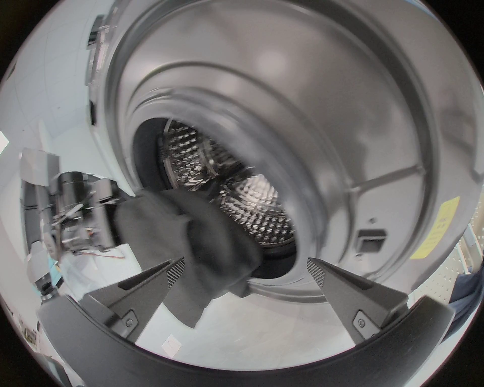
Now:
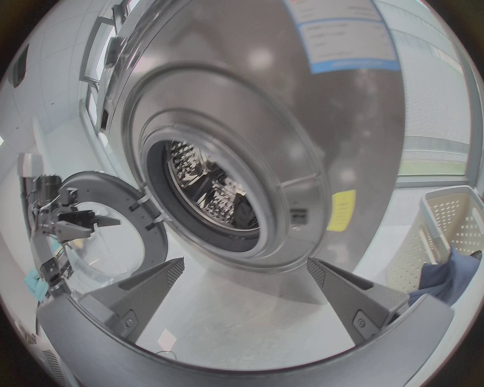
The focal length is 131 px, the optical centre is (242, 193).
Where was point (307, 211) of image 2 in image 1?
[386, 232]
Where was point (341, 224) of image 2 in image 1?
[427, 250]
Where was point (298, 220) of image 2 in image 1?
[369, 248]
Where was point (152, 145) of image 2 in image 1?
[132, 133]
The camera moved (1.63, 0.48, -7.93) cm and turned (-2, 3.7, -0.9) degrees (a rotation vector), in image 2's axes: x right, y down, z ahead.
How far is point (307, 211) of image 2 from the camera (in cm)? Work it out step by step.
Same point in image 1: (386, 232)
Lens distortion: too large to triangulate
Depth ≈ 14.0 cm
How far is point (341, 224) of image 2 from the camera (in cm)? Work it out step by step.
Same point in image 1: (427, 250)
Lens distortion: too large to triangulate
Depth ≈ 12.1 cm
